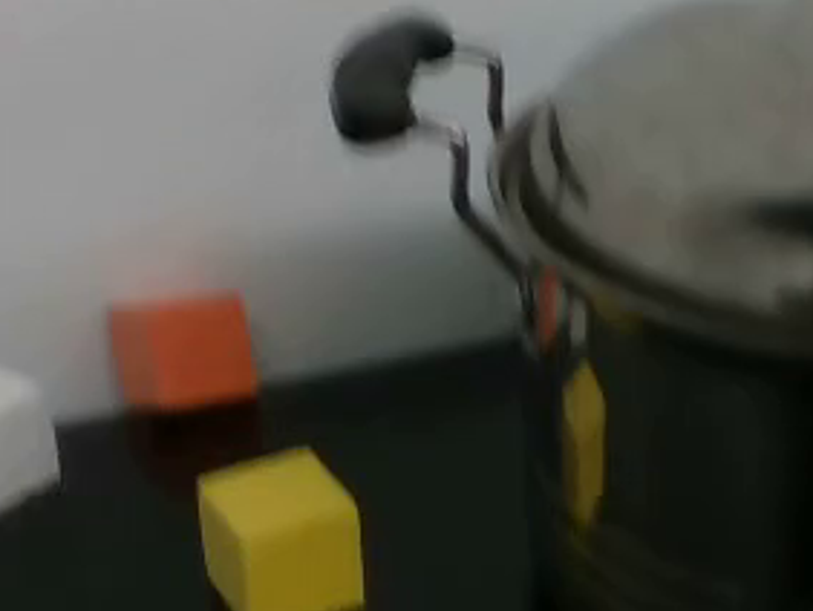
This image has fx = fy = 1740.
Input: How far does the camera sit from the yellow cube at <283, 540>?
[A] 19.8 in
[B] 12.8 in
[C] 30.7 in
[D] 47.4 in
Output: [A]
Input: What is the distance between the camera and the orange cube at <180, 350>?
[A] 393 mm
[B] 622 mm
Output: [B]
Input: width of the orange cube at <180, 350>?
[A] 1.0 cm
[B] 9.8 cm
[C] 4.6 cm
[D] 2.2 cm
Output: [C]
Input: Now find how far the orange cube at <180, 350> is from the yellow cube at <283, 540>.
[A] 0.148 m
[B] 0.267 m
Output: [A]
